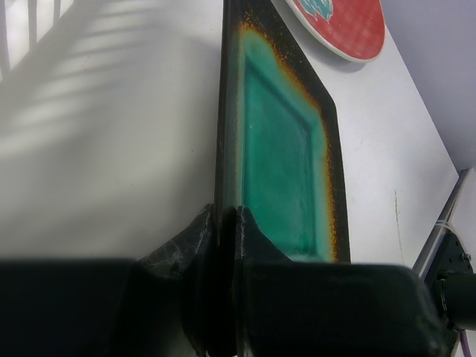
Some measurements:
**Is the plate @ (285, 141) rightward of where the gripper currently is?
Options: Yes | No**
Yes

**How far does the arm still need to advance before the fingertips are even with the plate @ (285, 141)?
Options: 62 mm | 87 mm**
87 mm

